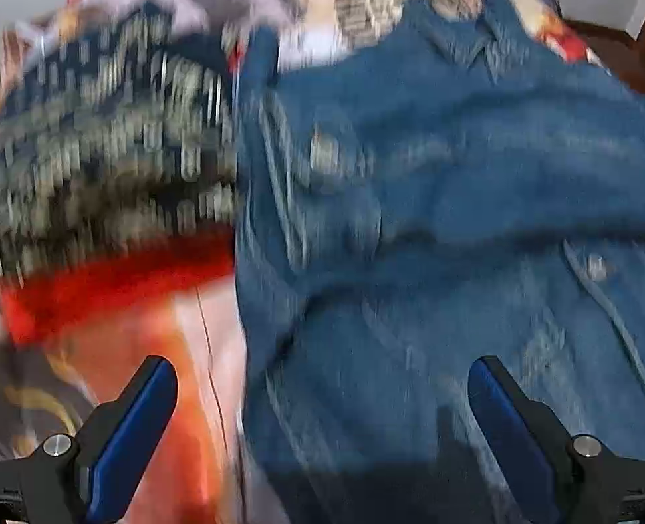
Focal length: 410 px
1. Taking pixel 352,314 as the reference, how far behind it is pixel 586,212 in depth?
1.4 inches
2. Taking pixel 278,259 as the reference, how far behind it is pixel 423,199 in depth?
1.2 inches
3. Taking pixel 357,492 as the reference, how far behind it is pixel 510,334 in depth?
1.5 inches
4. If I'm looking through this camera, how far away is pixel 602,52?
57.3 inches
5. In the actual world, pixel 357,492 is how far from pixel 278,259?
4.4 inches
